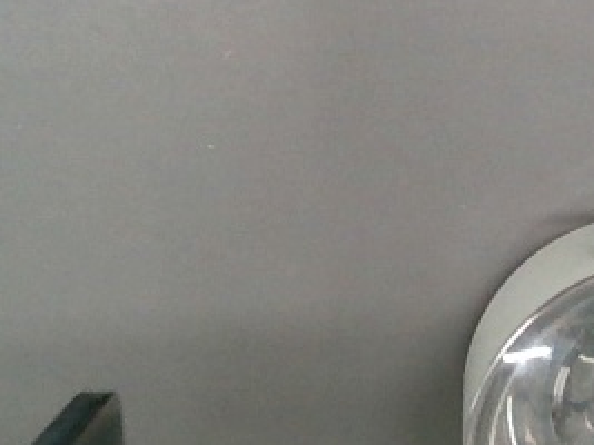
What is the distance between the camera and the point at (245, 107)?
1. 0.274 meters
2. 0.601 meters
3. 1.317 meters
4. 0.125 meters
2
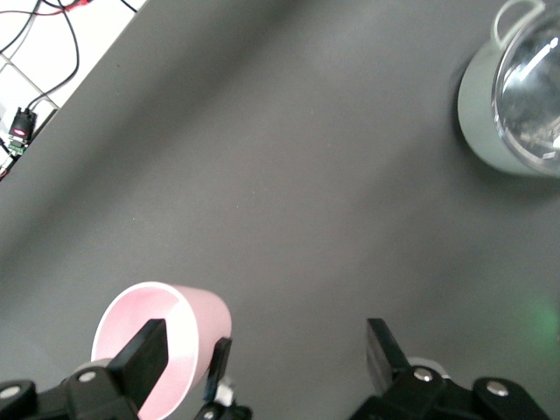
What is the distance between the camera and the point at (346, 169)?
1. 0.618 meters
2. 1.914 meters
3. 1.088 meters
1
